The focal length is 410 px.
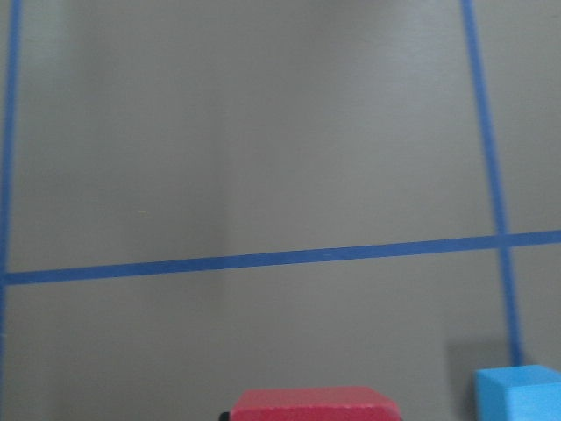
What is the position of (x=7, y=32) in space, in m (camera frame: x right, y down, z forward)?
(-0.243, -0.160, 0.359)

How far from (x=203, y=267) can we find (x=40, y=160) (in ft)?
0.548

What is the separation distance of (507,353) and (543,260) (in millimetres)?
77

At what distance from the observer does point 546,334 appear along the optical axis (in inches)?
12.07

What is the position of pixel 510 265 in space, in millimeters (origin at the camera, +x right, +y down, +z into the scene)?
(178, 41, 314)

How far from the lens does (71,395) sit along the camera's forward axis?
314mm

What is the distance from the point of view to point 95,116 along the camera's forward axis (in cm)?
34.5

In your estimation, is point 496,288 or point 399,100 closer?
point 496,288

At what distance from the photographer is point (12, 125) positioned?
34.7 centimetres

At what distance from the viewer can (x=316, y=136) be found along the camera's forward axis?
1.098 feet

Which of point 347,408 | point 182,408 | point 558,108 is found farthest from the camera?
point 558,108

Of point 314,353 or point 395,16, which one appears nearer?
point 314,353

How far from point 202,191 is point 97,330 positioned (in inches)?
5.38

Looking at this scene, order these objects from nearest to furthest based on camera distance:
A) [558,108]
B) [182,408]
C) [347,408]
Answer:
[347,408]
[182,408]
[558,108]

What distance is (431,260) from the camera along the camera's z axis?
31.7 centimetres

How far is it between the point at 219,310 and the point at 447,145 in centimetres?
22.5

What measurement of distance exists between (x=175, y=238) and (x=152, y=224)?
0.022 m

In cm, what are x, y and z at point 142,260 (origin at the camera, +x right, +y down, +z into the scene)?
(-11.1, 3.9, 32.6)

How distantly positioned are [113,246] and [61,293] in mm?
55

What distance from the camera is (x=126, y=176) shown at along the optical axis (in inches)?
13.24

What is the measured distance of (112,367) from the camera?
0.316m

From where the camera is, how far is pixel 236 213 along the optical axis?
0.328m

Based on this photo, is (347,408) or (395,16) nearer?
(347,408)
